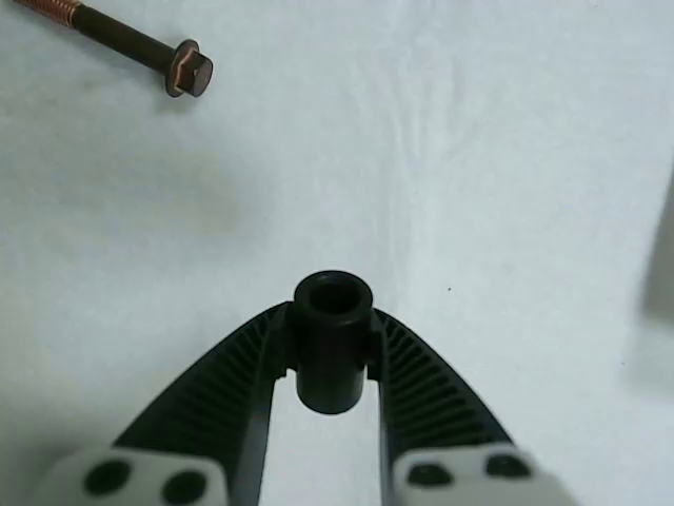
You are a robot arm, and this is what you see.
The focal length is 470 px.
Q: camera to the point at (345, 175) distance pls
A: Approx. 18.2 cm.
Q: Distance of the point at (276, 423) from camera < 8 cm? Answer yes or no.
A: No.
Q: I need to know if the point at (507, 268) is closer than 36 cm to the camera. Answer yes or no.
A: Yes.
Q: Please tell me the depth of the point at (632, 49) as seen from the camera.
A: Approx. 17.9 cm.
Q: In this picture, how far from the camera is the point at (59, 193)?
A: Approx. 17.7 cm.
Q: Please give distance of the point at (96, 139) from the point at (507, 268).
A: Approx. 16.5 cm.
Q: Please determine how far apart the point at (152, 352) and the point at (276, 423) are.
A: Approx. 5.8 cm.
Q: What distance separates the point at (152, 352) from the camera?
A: Approx. 19.1 cm.
